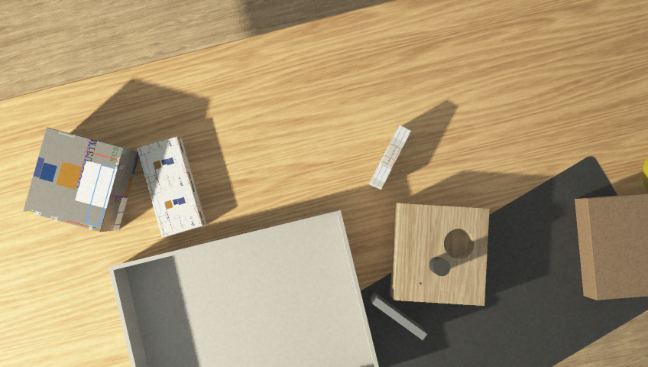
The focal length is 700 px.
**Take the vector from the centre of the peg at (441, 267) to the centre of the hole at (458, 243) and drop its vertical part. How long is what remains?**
0.046 metres

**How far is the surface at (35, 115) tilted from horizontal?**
0°

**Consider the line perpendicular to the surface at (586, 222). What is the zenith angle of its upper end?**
88°

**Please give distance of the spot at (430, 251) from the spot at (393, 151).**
0.163 metres

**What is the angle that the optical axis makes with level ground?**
88°

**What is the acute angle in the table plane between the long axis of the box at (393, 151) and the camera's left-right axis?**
63°

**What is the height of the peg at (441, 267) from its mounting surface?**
0.044 metres

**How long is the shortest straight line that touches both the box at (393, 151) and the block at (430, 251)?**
0.033 metres

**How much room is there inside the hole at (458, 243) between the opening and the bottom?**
0.030 metres

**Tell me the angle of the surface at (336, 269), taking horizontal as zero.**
0°

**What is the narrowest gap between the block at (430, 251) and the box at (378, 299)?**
0.011 metres

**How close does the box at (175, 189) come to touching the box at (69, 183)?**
0.006 metres

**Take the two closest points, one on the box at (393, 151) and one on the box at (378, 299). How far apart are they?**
0.163 metres

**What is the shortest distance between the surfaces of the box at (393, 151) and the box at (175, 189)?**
0.268 metres

